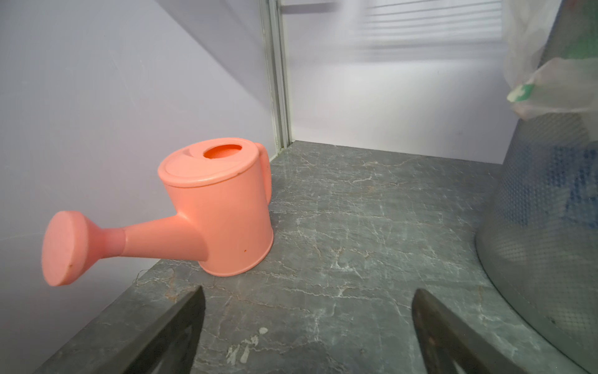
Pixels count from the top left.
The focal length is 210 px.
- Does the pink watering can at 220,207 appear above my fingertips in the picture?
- yes
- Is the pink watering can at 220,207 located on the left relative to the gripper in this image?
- yes
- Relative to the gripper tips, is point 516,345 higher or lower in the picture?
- lower
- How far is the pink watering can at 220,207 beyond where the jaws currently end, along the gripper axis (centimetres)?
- about 10.0 cm
